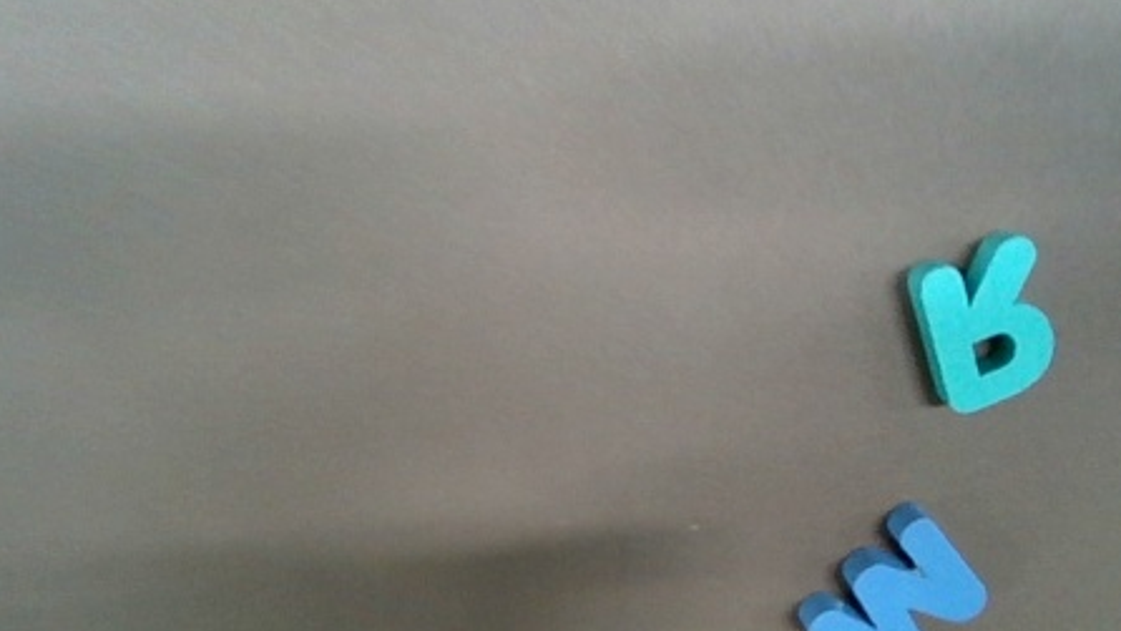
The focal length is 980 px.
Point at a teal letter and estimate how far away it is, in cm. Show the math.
Pixel: (973, 310)
Opposite edges: (970, 264), (1007, 397)
Apparent span = √((1007 − 970)² + (397 − 264)²) = 138 px
True span ≈ 3.0 cm
Depth = focal length × true span ÷ apparent span = 980 × 3.0 ÷ 138 = 21.3 cm
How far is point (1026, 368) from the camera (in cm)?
20.6
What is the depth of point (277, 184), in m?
0.179
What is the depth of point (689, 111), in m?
0.186
